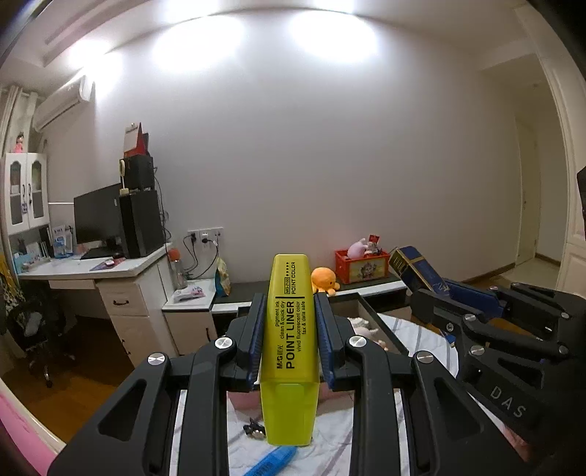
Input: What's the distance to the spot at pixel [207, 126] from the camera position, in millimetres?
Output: 1253mm
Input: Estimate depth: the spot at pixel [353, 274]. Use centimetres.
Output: 133.9cm
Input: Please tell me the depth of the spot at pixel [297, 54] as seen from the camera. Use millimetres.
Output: 1184mm
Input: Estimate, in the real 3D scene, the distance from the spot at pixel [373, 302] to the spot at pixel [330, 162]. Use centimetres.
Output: 91.4cm
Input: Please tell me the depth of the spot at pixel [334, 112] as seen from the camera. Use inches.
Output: 51.7in
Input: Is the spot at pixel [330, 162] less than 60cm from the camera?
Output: no
